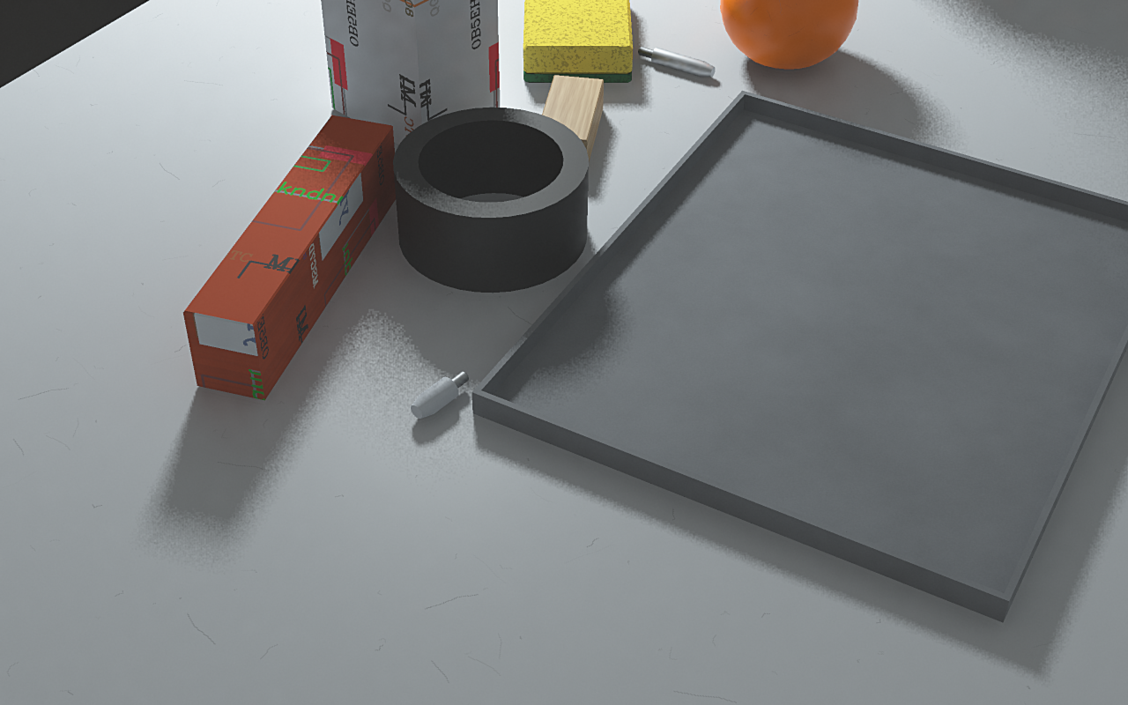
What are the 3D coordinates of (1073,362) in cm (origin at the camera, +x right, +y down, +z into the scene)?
(25.1, 0.5, 79.4)

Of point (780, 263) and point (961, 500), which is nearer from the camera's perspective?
point (961, 500)

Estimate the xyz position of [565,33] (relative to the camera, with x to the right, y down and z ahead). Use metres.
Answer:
(0.001, -0.195, 0.989)

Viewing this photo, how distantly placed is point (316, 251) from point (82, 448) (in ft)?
0.484

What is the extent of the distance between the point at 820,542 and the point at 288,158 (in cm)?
40.4

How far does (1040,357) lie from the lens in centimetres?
79.7

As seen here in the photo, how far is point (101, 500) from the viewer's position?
2.374ft

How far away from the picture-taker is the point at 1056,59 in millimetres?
1018

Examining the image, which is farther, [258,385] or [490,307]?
[490,307]

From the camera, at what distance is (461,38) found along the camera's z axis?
2.971ft

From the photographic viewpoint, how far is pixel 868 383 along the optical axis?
78.1 cm

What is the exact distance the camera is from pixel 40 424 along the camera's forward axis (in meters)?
0.761

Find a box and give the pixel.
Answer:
[292, 259]

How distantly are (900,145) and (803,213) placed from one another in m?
0.084

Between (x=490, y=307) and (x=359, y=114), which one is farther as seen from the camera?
(x=359, y=114)

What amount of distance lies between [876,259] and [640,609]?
27.2 centimetres

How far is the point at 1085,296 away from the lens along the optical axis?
0.833m

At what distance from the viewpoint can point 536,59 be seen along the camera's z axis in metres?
0.982
